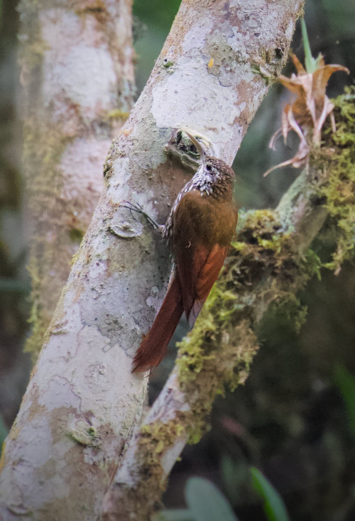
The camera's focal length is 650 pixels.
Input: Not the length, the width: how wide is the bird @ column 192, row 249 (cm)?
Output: 4.9 cm
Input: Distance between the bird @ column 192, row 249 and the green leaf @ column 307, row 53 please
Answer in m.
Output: 0.254 m
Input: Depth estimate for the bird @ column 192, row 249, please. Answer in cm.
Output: 49.9 cm
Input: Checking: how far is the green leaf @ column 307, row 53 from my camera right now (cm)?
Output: 62.2 cm
